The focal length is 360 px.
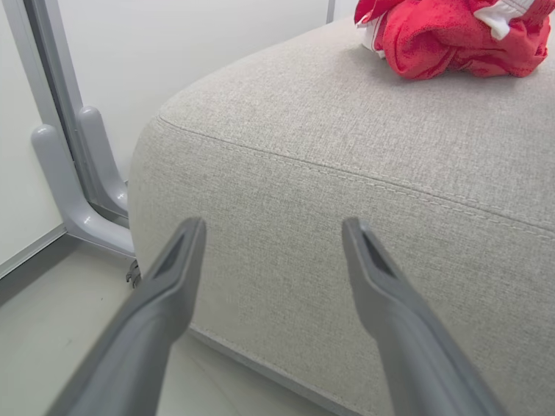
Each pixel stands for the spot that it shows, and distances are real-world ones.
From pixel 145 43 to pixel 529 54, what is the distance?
587mm

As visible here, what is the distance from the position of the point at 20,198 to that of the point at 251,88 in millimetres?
407

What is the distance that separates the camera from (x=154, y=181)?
0.32 meters

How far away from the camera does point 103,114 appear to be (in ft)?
1.99

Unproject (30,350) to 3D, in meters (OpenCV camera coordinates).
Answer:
(-0.343, 0.199, 0.499)

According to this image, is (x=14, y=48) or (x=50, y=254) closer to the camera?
(x=14, y=48)

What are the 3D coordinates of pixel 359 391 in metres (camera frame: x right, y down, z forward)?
(0.070, 0.157, 0.306)

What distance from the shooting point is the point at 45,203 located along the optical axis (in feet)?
1.83

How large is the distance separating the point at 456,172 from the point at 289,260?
12.9 cm

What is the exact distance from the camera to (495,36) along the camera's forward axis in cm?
26.9

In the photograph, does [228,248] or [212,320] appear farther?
[212,320]

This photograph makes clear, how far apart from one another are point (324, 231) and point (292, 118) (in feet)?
0.31

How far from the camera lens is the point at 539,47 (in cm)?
30.9

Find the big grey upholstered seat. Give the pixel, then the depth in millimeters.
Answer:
[439,169], 230 millimeters

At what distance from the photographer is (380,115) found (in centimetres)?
26.9

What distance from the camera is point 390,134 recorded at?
253 mm

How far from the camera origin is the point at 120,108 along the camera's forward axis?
0.63 m

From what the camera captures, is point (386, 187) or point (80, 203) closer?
point (386, 187)
